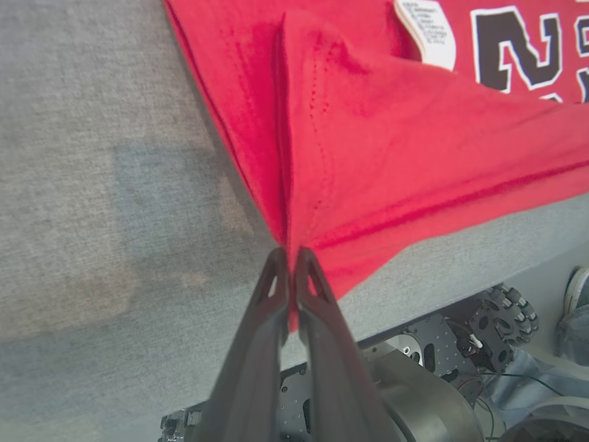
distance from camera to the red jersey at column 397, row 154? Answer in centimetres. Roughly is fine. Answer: 14 centimetres from the camera.
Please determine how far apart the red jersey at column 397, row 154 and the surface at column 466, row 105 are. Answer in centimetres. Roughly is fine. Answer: Close to 5 centimetres.
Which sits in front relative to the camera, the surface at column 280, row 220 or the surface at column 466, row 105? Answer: The surface at column 280, row 220 is closer to the camera.
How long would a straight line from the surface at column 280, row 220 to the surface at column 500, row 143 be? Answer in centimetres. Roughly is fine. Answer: Around 13 centimetres, point to point.
